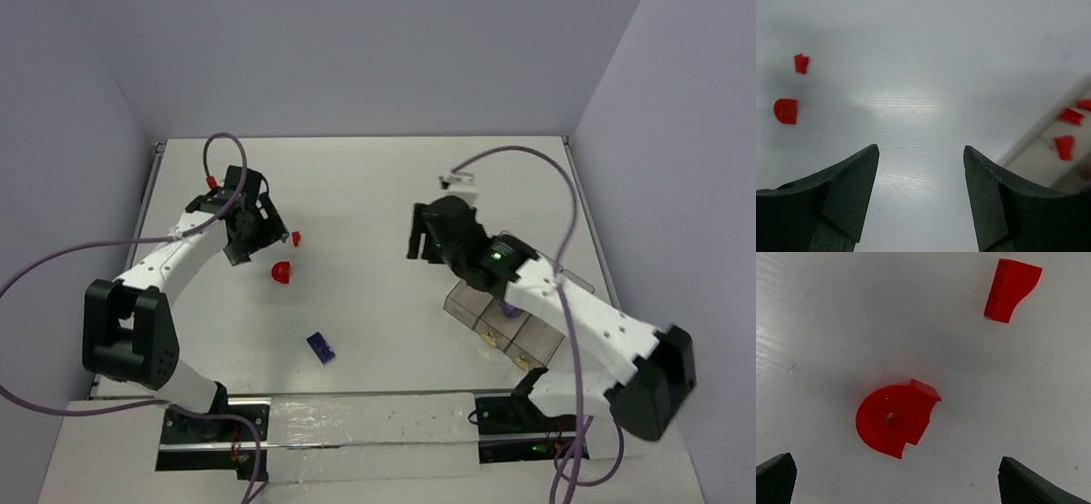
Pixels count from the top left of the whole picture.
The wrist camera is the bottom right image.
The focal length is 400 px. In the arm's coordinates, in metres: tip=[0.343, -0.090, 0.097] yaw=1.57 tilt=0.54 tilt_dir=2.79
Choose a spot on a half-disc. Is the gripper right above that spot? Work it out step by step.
Half-disc: at (895, 417)
Where the gripper would land: (874, 398)
Offset right in the picture ≈ 0.012 m
Offset up in the picture ≈ -0.015 m
Picture right, in the arm's axes = (cos(yaw), sin(yaw)) = (cos(1.57), sin(1.57)) = (0.001, 1.000)
Picture up, in the arm's axes = (-sin(yaw), cos(yaw)) = (-1.000, 0.001)
Move = offset right × picture right + offset up × picture up = 0.012 × (0.001, 1.000) + (-0.015) × (-1.000, 0.001) = (0.015, 0.012) m
Target = tip + move = (0.343, -0.090) + (0.015, 0.012) = (0.358, -0.078) m
Distance to move = √(0.015² + 0.012²) = 0.019 m
Lined up (within 0.02 m)? 0.019 < 0.02, so yes
